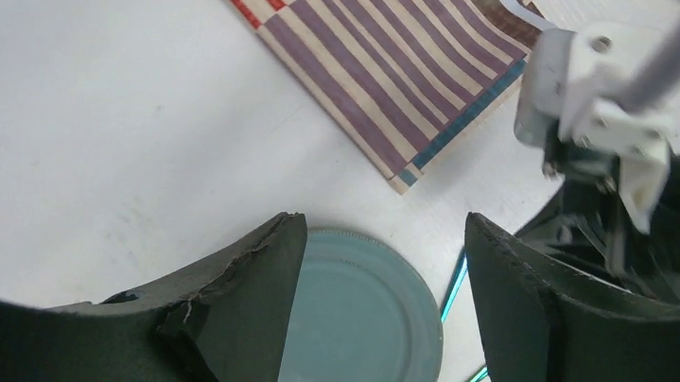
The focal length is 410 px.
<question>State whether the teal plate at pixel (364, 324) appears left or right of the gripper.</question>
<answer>Left.</answer>
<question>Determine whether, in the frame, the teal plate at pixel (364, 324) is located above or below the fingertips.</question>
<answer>Below.</answer>
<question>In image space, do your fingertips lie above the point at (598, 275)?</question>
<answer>Yes.</answer>
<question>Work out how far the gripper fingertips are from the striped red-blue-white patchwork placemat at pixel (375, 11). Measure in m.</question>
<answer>Approximately 0.263 m.</answer>
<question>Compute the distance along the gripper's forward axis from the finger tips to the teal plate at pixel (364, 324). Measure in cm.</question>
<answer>Approximately 6.3 cm.</answer>
